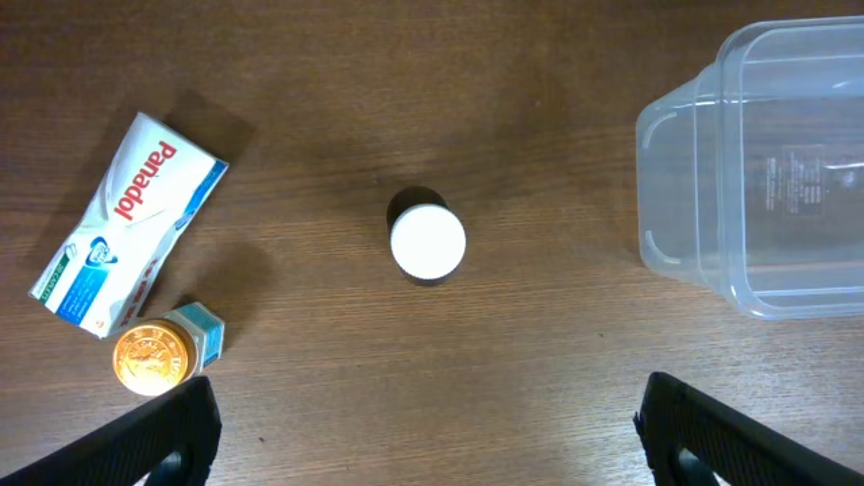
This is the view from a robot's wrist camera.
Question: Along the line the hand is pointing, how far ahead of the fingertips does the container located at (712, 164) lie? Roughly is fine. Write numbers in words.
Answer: Five inches

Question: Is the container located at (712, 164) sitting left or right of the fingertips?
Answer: Right

